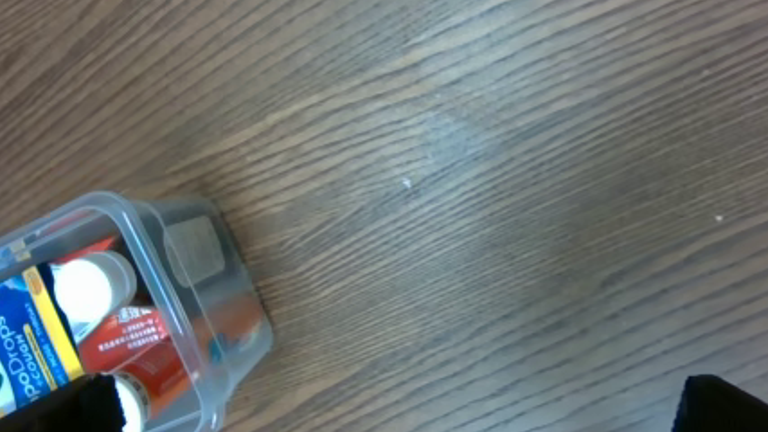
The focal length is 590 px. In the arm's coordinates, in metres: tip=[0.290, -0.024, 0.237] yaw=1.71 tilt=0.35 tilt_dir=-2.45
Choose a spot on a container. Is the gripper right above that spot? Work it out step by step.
Container: at (177, 243)
Where the gripper would land: (475, 200)
Gap right in the picture: about -0.152 m
Gap up in the picture: about -0.019 m
Picture right, in the arm's axes = (cos(yaw), sin(yaw)) = (cos(1.71), sin(1.71)) = (-0.139, 0.990)
Picture up, in the arm's axes = (-sin(yaw), cos(yaw)) = (-0.990, -0.139)
Move = gap right * picture right + gap up * picture up = -0.152 * (-0.139, 0.990) + (-0.019) * (-0.990, -0.139) = (0.040, -0.148) m
Goal = tip + move = (0.290, -0.024) + (0.040, -0.148) = (0.330, -0.172) m
Distance to move = sqrt(0.040^2 + (-0.148)^2) = 0.153 m
Lined up (within 0.02 m)? 0.153 >= 0.02, so no
